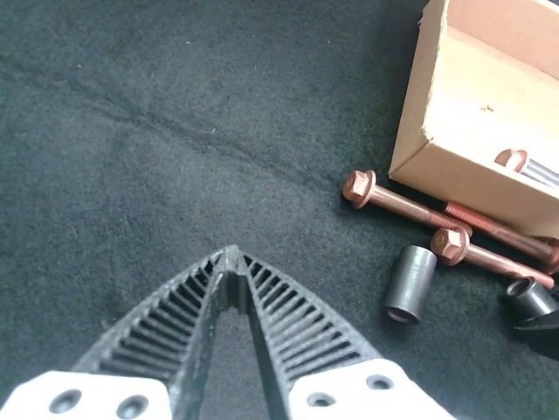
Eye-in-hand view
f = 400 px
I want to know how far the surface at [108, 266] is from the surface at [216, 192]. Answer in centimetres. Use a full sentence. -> From the surface at [108, 266] to the surface at [216, 192] it is 5.6 cm.
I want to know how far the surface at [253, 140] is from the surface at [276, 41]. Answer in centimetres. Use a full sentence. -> From the surface at [253, 140] to the surface at [276, 41] it is 7.3 cm.
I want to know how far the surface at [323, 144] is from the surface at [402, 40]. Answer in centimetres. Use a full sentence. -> From the surface at [323, 144] to the surface at [402, 40] it is 11.0 cm.
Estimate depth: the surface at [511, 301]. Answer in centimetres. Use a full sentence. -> Seen from the camera, the surface at [511, 301] lies at a depth of 20.0 cm.
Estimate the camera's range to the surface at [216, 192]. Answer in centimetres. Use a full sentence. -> The camera is separated from the surface at [216, 192] by 18.5 cm.
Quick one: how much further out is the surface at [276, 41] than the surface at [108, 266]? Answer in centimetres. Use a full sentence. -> Behind the surface at [108, 266], at a greater camera distance, sits the surface at [276, 41], by 7.6 cm.
